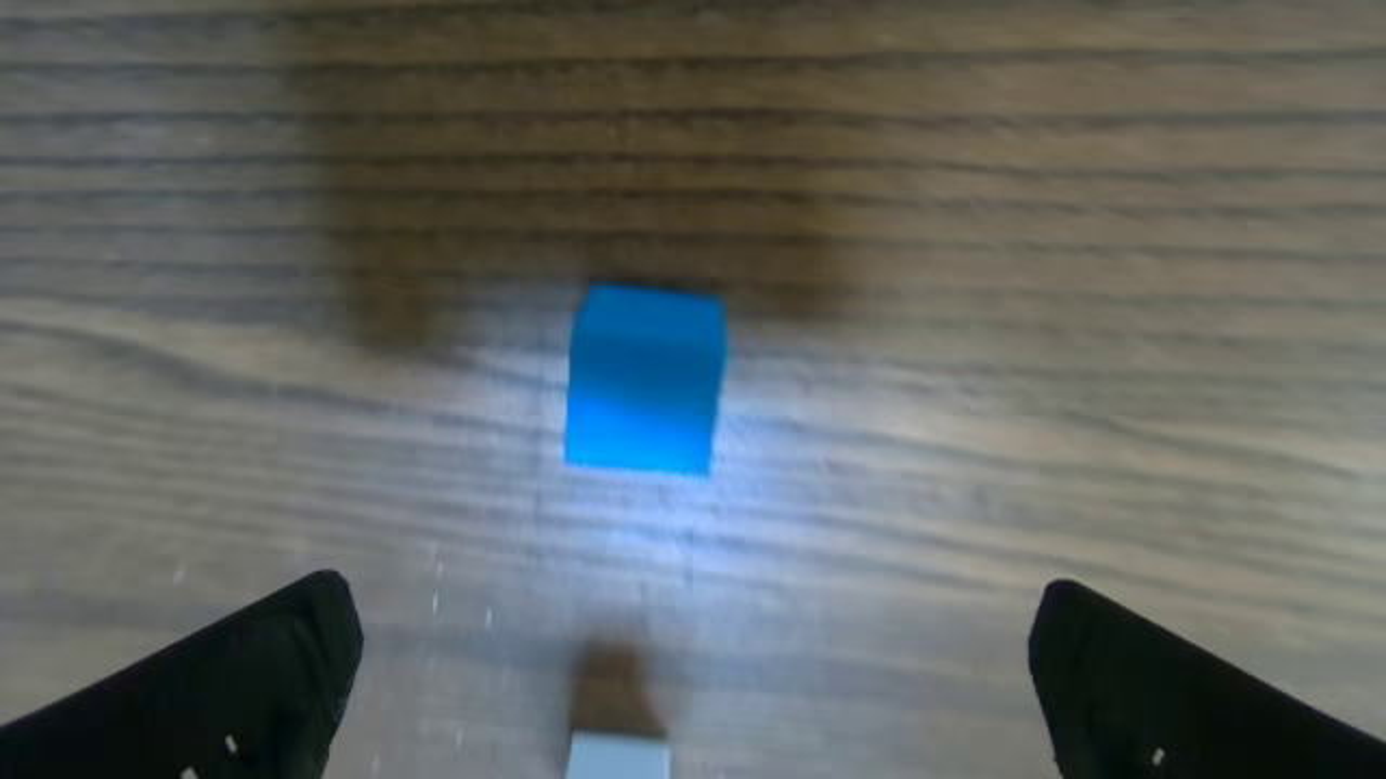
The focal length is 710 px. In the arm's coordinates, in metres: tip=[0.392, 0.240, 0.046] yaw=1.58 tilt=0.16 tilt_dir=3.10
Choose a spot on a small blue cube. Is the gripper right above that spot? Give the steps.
Small blue cube: pixel (644, 379)
Where the gripper would land: (692, 443)
Error right in the image: about -0.009 m
Error up in the image: about 0.023 m
Image right, in the arm's axes = (cos(yaw), sin(yaw)) = (cos(1.58), sin(1.58)) = (-0.009, 1.000)
Image up, in the arm's axes = (-sin(yaw), cos(yaw)) = (-1.000, -0.009)
Move = error right * image right + error up * image up = -0.009 * (-0.009, 1.000) + 0.023 * (-1.000, -0.009) = (-0.023, -0.009) m
Target = tip + move = (0.392, 0.240) + (-0.023, -0.009) = (0.369, 0.231) m
Length of the move = sqrt((-0.023)^2 + (-0.009)^2) = 0.025 m
Lined up (within 0.02 m)? 0.025 >= 0.02, so no
